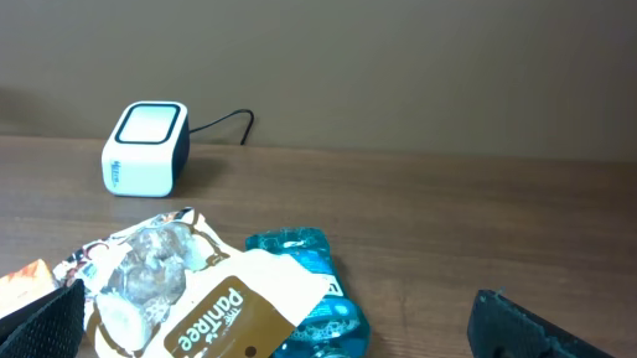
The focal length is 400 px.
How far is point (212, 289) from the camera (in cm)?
30.2
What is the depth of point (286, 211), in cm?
47.0
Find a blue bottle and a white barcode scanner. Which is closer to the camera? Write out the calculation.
Blue bottle: pixel (327, 341), depth ~ 27.0 cm
White barcode scanner: pixel (146, 149), depth ~ 48.4 cm
Comparison: 27.0 < 48.4
Answer: blue bottle
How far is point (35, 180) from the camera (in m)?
0.54
